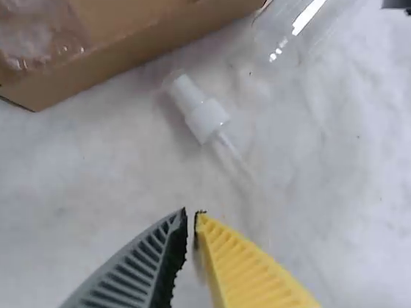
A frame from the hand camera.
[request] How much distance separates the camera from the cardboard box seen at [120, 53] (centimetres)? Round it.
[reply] ~17 centimetres
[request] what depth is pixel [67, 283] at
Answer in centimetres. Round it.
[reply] ~19 centimetres
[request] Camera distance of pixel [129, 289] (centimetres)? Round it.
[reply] ~9 centimetres
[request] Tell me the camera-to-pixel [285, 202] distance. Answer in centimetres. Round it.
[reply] ~20 centimetres
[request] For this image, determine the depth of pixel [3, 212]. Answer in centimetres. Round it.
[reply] ~19 centimetres
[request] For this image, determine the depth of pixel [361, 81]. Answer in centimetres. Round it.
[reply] ~22 centimetres
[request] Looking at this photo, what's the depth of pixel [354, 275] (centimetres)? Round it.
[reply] ~20 centimetres
